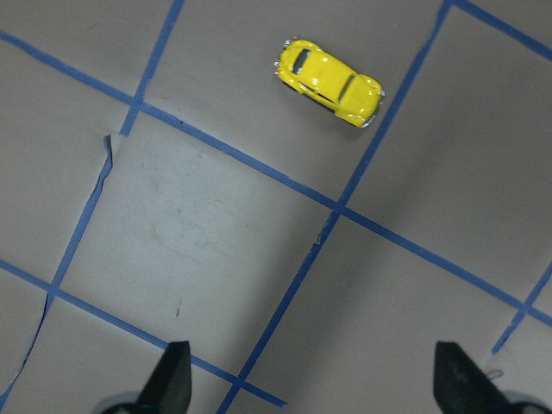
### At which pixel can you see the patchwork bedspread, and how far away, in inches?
No patchwork bedspread in view, so I can't say.

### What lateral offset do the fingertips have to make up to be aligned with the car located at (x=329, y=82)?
1.4 inches to the right.

